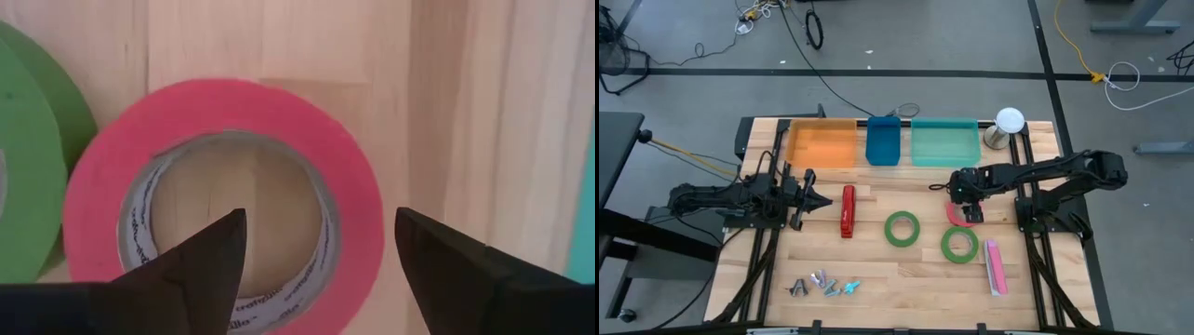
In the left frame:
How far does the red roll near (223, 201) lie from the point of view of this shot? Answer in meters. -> 0.136 meters from the camera.
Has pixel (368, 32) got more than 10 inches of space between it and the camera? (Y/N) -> N.
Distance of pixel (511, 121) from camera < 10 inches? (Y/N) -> Y.
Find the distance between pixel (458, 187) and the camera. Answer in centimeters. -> 14.9 centimeters, roughly.
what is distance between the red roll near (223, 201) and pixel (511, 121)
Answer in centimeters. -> Somewhere around 14.5 centimeters.
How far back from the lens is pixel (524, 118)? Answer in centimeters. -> 14.9 centimeters, roughly.
